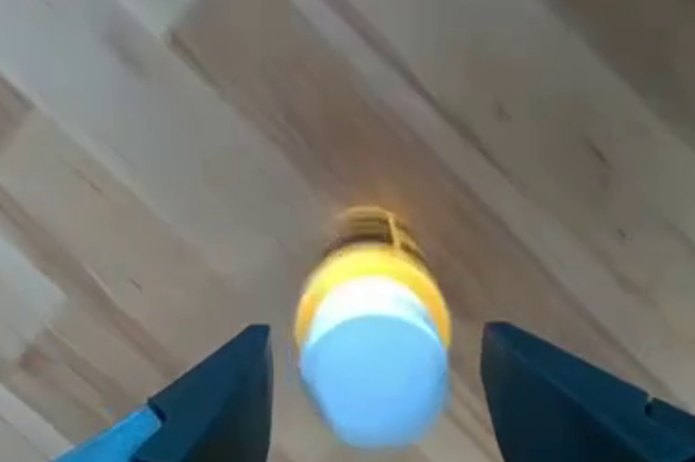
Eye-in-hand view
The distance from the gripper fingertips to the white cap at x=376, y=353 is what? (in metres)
0.006
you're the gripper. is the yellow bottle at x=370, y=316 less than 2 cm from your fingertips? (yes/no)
yes
